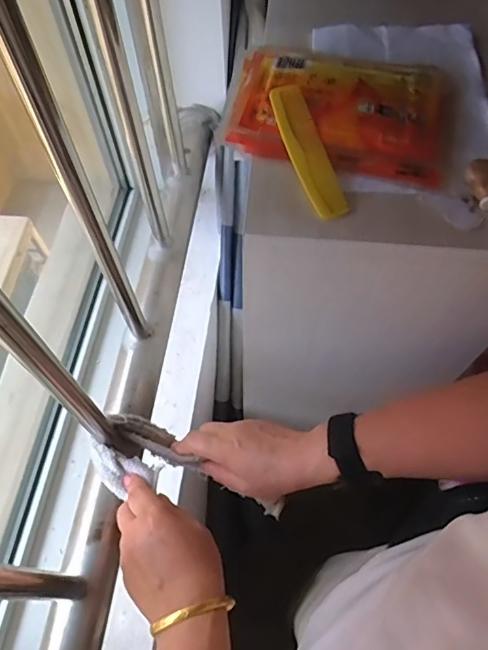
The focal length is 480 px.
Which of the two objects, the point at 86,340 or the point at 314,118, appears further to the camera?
the point at 86,340

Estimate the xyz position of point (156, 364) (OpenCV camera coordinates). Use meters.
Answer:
(-0.095, 0.043, 0.522)

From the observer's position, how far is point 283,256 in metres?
0.371

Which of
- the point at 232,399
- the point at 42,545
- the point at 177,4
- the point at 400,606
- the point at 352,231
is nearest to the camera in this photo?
the point at 400,606

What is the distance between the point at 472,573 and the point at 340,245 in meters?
0.218

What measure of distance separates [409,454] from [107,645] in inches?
14.98

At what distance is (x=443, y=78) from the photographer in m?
0.407

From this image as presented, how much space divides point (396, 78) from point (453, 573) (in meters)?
0.375

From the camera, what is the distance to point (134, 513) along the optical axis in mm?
389

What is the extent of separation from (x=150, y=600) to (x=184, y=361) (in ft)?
1.131

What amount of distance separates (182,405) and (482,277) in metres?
0.396

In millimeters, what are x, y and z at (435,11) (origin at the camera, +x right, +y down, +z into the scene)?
(216, -353, 545)

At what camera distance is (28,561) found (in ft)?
1.647

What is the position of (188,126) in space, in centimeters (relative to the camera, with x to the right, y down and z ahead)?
(-7.8, -27.9, 68.1)

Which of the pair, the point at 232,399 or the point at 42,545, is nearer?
the point at 42,545

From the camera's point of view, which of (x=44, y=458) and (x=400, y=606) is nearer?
(x=400, y=606)

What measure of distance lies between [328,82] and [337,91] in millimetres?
13

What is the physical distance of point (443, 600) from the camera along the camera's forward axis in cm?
22.6

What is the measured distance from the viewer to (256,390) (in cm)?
61.3

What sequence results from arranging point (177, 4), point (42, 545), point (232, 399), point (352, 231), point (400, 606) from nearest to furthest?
point (400, 606) → point (352, 231) → point (42, 545) → point (177, 4) → point (232, 399)

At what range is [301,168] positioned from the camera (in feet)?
1.206

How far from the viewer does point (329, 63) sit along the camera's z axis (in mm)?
420

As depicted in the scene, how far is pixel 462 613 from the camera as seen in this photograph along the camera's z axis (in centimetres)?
21.5
